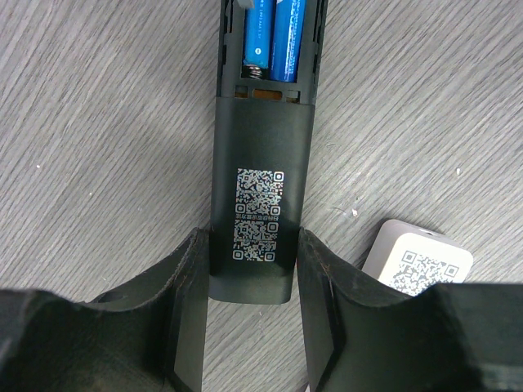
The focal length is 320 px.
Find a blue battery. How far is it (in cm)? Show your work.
Pixel: (289, 18)
Endpoints: (273, 39), (300, 41)
Apparent size = √((300 - 273)² + (41 - 39)²) = 27 px
Real size ≈ 1.0 cm
Depth = focal length × real size / apparent size = 320 × 1.0 / 27 = 11.9 cm
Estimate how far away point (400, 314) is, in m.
0.044
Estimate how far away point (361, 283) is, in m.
0.083
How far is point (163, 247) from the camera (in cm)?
15.3
